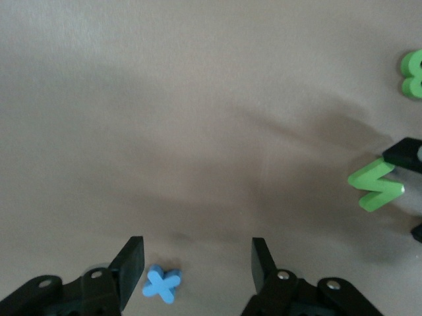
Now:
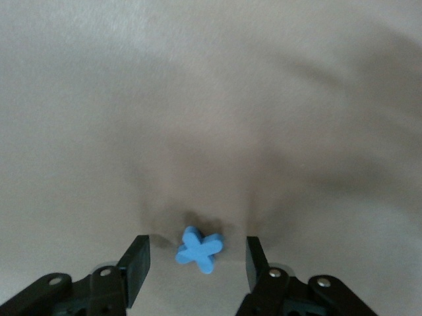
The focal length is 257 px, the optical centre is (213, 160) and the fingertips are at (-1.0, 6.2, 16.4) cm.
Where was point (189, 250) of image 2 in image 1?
[153, 285]
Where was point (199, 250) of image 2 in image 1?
[162, 284]
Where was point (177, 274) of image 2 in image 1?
[144, 304]
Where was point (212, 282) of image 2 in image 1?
[174, 309]
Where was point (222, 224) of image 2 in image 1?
[180, 262]
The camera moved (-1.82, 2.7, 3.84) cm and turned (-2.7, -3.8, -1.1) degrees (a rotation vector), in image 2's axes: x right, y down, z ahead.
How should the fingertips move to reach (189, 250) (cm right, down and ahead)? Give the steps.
Match in image 1: (153, 285)
Lens distortion: small
Corrected for the turn = (153, 285) rotated by (2.7, 3.8, 1.1) degrees = (170, 268)
Disparity in x = 170 - 189 = -19 px
Pixels from centre = 170 - 213 = -43 px
Depth = (focal length * move right - pixels from centre * move ahead) / disparity = (257 * (-1.82) - (-43) * 3.84) / (-19) = (-467.74 - (-165.12)) / (-19) = -302.62 / (-19) = 15.9 cm
Right of the camera = (x - centre x) * depth / focal length = (189 - 213) * 15.9 / 257 = -1.5 cm
Down from the camera = (y - centre y) * depth / focal length = (250 - 160) * 15.9 / 257 = 5.6 cm
From the fingertips = (right, down, depth) - fingertips = (-1.5, 5.6, 15.9) - (-1.0, 6.2, 16.4) = (-0.5, -0.6, -0.5) cm
If I closed now, would that point be between the fingertips? yes
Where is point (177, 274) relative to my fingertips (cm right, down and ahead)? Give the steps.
Match in image 1: (144, 304)
Lens distortion: small
Corrected for the turn = (144, 304) rotated by (2.7, 3.8, 1.1) degrees = (161, 285)
Disparity in x = 161 - 177 = -16 px
Pixels from centre = 161 - 213 = -52 px
Depth = (focal length * move right - pixels from centre * move ahead) / disparity = (257 * (-1.82) - (-52) * 3.84) / (-16) = (-467.74 - (-199.68)) / (-16) = -268.06 / (-16) = 16.8 cm
Right of the camera = (x - centre x) * depth / focal length = (177 - 213) * 16.8 / 257 = -2.4 cm
Down from the camera = (y - centre y) * depth / focal length = (274 - 160) * 16.8 / 257 = 7.5 cm
From the fingertips = (right, down, depth) - fingertips = (-2.4, 7.5, 16.8) - (-1.0, 6.2, 16.4) = (-1.4, 1.3, 0.4) cm
If I closed now, would that point be between the fingertips? maybe
